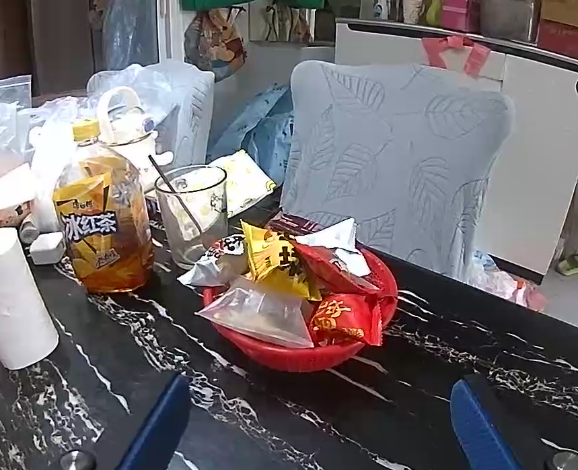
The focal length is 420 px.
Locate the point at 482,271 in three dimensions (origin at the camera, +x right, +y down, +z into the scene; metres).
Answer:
(0.751, 0.134, 1.477)

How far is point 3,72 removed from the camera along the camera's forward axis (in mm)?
2818

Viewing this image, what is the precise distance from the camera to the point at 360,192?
772 millimetres

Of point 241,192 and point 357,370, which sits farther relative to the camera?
point 241,192

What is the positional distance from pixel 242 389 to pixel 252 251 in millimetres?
121

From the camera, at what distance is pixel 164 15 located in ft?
5.886

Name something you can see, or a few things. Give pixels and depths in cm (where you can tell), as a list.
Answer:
- iced tea bottle (103, 216): 40.3 cm
- glass (190, 213)
- white paper roll (6, 296): 31.6 cm
- red basket (305, 347): 30.1 cm

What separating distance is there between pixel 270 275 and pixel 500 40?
4.922 ft

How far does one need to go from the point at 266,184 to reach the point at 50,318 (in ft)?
1.194

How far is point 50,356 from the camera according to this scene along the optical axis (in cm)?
36.6

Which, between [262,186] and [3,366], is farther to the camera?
[262,186]

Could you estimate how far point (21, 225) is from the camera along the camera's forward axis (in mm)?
542

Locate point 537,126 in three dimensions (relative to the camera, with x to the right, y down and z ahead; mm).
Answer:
(966, -449, 1375)

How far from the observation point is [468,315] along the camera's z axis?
0.417 meters

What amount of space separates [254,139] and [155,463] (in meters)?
1.766

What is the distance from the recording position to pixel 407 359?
14.45 inches

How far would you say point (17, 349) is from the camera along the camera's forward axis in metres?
0.339
